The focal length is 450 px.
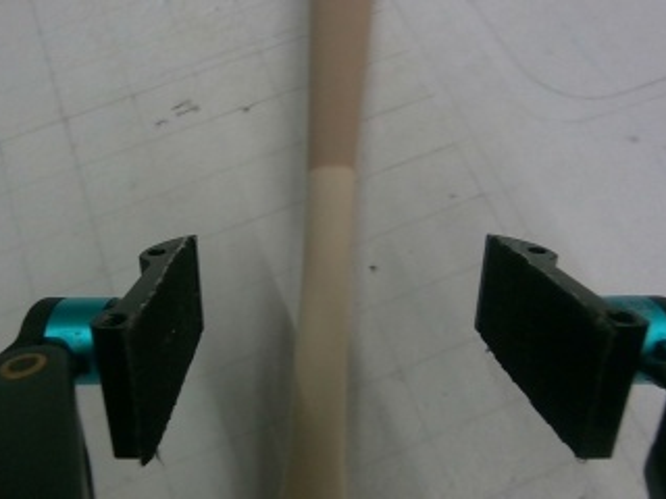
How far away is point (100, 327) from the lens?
60 mm

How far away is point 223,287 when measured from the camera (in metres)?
0.13

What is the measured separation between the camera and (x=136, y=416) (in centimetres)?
6.3

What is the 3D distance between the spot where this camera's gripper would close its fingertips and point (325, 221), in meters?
0.03

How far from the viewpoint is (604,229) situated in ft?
0.48

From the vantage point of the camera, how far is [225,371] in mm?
127

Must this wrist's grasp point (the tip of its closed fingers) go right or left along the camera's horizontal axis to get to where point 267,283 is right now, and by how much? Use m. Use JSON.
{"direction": "left", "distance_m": 0.019}

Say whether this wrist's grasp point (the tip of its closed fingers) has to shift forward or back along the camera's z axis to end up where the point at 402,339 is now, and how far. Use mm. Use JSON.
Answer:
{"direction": "forward", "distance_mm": 21}

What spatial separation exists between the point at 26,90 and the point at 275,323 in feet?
0.39

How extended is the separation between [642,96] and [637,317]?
0.13 m

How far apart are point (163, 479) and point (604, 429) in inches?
4.12

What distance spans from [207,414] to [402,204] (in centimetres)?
8.6

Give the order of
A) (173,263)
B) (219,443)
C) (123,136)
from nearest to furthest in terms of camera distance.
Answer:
(173,263), (219,443), (123,136)

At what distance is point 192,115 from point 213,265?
0.175ft

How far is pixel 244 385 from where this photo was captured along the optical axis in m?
0.13

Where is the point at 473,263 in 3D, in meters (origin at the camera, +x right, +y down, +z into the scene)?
(0.042, 0.004, 0.142)

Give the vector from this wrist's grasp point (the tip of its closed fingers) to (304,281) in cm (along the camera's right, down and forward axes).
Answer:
(-0.7, 0.3, 2.3)

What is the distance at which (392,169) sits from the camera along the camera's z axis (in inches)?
5.85

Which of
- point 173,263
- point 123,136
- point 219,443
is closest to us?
point 173,263

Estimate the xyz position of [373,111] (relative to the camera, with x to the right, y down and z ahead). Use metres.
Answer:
(0.013, -0.047, 0.154)

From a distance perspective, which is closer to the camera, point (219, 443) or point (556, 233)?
point (219, 443)

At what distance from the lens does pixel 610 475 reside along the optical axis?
0.13 meters

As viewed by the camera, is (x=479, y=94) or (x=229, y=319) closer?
(x=229, y=319)

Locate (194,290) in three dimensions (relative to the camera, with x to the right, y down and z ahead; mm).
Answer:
(-28, 8, 89)

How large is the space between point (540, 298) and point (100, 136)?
13.8 cm

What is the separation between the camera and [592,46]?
167 mm
